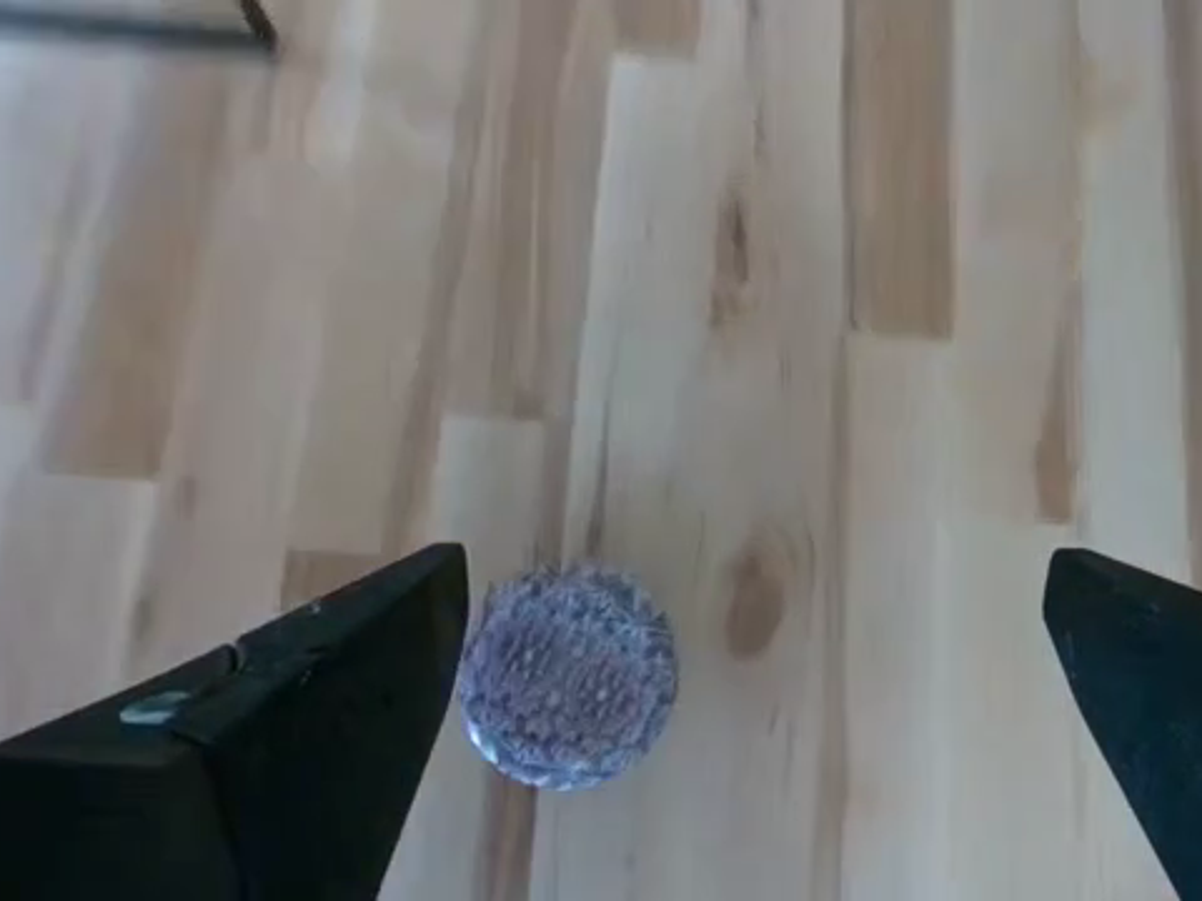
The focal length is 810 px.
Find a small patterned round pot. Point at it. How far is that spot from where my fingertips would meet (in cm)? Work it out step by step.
Where the fingertips would meet: at (762, 599), depth ≈ 11.0 cm
Small patterned round pot: at (569, 677), depth ≈ 22.3 cm
Ahead = object depth - fingertip depth = 22.3 - 11.0 = 11.3 cm
Right of the fingertips ≈ -4.2 cm
Down from the fingertips ≈ 4.1 cm
Straight-line distance = √(ahead² + right² + down²) = √(11.3² + (-4.2)² + 4.1²) = 12.7 cm
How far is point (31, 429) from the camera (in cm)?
26.5
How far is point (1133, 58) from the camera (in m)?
0.333
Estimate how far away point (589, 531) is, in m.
0.272
